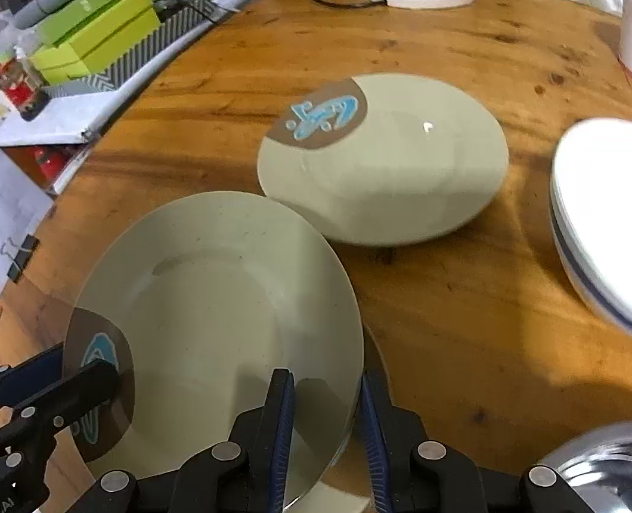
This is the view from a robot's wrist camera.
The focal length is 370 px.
Looking through the camera, the surface at (x=303, y=383) is about 129 mm away.
The range offset of the surface at (x=297, y=12) beyond the surface at (x=440, y=241) is 211 mm.
The estimated depth of the surface at (x=245, y=332) from the camera is 148 mm.
Looking through the camera, the surface at (x=221, y=401) is about 137 mm away.
The estimated distance from the surface at (x=353, y=322) to the surface at (x=245, y=332) is 48 mm.
Looking through the camera, the surface at (x=353, y=322) is about 126 mm away.
The surface at (x=80, y=433) is at a depth of 131 mm.
